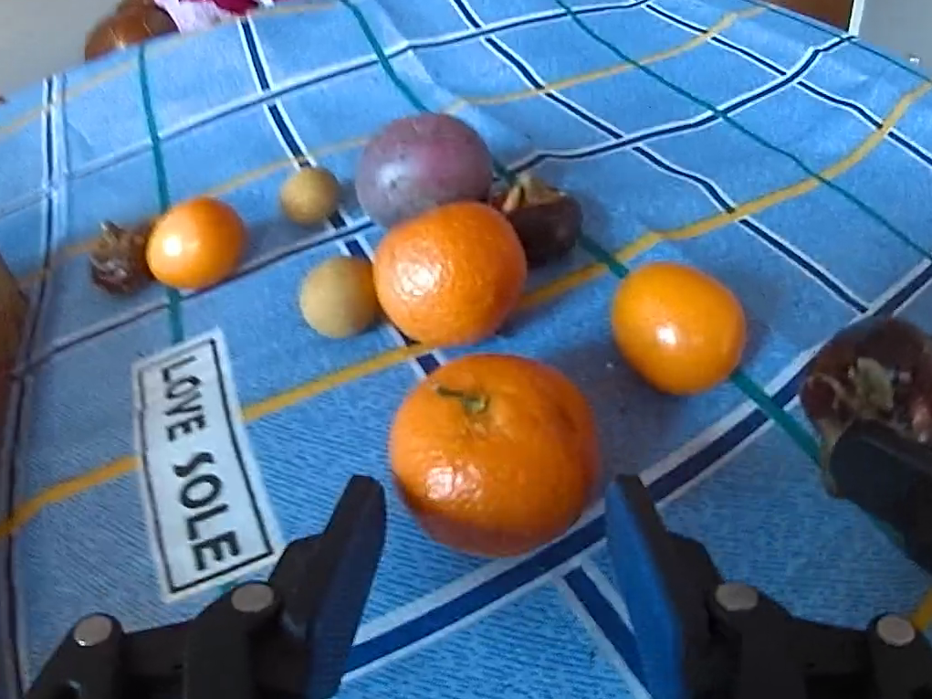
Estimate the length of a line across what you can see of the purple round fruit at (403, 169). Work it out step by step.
Real span ≈ 5.0 cm
Opposite edges: (356, 183), (487, 147)
Span in the image = √((487 - 356)² + (183 - 147)²) = 136 px
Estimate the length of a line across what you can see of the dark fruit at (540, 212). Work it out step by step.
Real span ≈ 3.4 cm
Opposite edges: (518, 177), (566, 254)
Span in the image = √((566 - 518)² + (254 - 177)²) = 91 px
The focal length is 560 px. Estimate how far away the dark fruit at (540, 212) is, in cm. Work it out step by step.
Depth = focal length · real span / span in the image = 560 · 3.4 / 91 = 20.9 cm
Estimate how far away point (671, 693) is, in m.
0.067
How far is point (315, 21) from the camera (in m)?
0.326
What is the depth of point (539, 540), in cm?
11.3
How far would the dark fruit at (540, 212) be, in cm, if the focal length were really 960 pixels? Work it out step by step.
Depth = focal length · real span / span in the image = 960 · 3.4 / 91 = 35.9 cm
